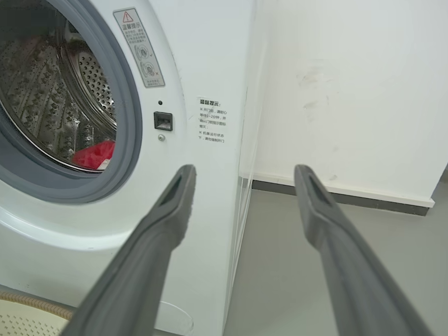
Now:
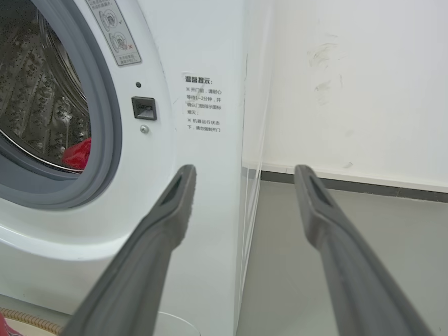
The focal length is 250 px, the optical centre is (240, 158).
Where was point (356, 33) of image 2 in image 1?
[342, 60]
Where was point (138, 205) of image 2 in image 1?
[148, 201]
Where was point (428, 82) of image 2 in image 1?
[405, 105]
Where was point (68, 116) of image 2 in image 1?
[77, 121]
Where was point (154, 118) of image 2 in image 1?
[170, 129]
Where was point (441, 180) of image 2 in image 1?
[417, 195]
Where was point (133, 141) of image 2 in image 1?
[151, 147]
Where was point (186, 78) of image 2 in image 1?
[200, 101]
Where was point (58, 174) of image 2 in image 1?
[72, 173]
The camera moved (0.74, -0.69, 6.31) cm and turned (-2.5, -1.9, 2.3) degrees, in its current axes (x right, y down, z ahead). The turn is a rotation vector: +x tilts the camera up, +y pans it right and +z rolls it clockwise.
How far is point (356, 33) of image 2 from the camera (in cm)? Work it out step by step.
Match in image 1: (342, 60)
Lens distortion: small
With the camera's turn undone = (342, 60) rotated by (2.5, 1.9, -2.3) degrees = (349, 41)
Parallax in y = 41 − 33 = 8 px, too small to triangulate
Estimated depth ≈ 68.7 cm
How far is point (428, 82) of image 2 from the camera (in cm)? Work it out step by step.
Match in image 1: (405, 105)
Lens distortion: too large to triangulate
Estimated depth ≈ 70.4 cm
